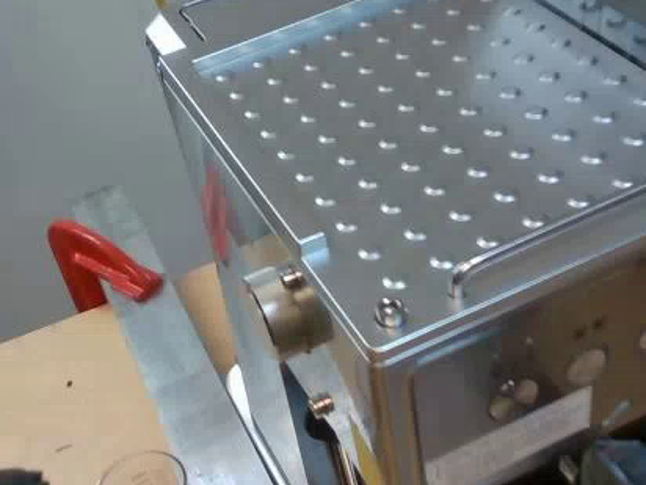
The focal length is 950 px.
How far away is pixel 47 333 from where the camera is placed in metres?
0.780

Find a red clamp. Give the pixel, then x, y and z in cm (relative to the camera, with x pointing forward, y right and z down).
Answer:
[101, 262], at (73.4, -17.2, 1.6)

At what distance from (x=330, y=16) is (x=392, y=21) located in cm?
2.8

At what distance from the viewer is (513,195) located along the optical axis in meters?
0.329

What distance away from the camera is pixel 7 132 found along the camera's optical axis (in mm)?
1063

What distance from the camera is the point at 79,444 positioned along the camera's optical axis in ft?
2.246

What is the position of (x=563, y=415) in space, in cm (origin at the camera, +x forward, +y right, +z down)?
(34.7, 8.8, 6.3)

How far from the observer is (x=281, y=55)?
42.1 centimetres

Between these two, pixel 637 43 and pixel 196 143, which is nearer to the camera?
pixel 637 43

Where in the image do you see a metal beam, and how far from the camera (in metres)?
[179, 380], 0.656 metres

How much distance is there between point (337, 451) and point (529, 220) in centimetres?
20.7

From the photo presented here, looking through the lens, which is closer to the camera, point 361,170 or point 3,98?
point 361,170

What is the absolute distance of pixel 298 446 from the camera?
0.499 metres

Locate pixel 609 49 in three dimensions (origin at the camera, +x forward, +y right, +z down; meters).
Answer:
(0.391, 0.114, -0.077)

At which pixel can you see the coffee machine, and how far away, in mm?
(475,145), 357 mm

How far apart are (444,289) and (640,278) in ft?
0.224

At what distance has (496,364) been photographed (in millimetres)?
310

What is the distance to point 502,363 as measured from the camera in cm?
31.1

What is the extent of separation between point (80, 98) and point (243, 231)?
0.734 metres

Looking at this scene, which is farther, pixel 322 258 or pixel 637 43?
pixel 637 43

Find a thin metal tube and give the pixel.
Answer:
(348, 474)
